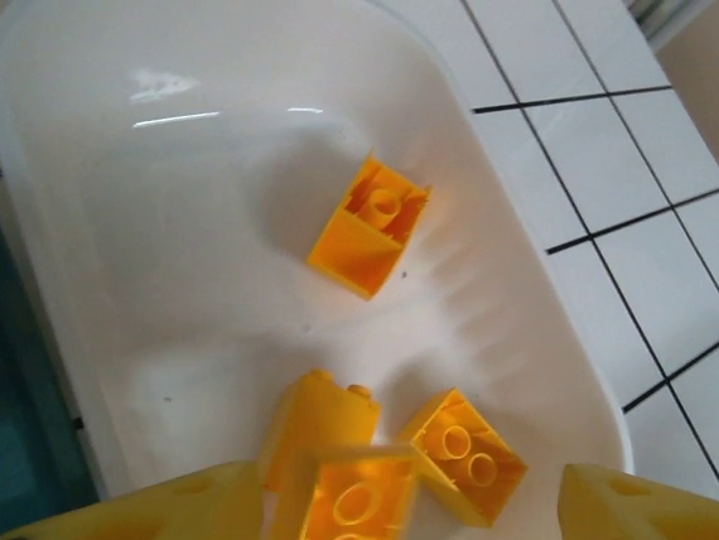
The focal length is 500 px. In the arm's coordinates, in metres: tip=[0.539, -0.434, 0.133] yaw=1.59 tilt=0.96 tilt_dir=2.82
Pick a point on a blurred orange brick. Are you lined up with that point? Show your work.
Blurred orange brick: pixel (338, 530)
Spot straight below the gripper: (322, 500)
Offset right in the picture: about 0.006 m
Offset up in the picture: about -0.008 m
Picture right, in the arm's axes = (cos(yaw), sin(yaw)) = (cos(1.59), sin(1.59)) = (-0.019, 1.000)
Picture up, in the arm's axes = (-sin(yaw), cos(yaw)) = (-1.000, -0.019)
Move = offset right * picture right + offset up * picture up = 0.006 * (-0.019, 1.000) + (-0.008) * (-1.000, -0.019) = (0.008, 0.006) m
Target = tip + move = (0.539, -0.434) + (0.008, 0.006) = (0.547, -0.428) m
Distance to move = sqrt(0.008^2 + 0.006^2) = 0.010 m
Lined up (within 0.02 m)? 0.010 < 0.02, so yes
